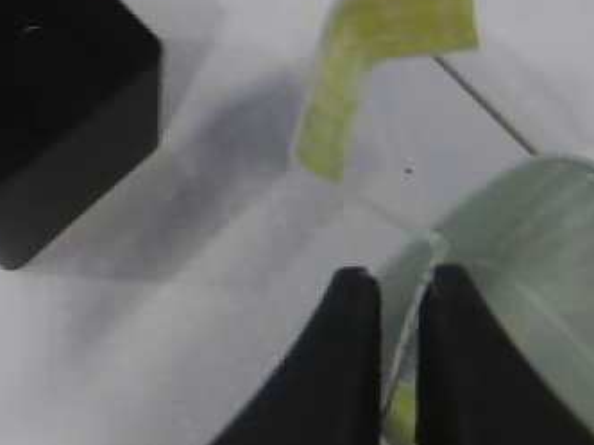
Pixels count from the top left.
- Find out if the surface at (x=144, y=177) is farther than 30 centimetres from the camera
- yes
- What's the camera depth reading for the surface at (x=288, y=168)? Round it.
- approx. 37 centimetres
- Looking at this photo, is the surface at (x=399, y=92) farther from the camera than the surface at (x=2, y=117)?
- yes
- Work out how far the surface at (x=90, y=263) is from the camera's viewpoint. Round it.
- approx. 35 centimetres
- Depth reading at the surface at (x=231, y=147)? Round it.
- approx. 37 centimetres
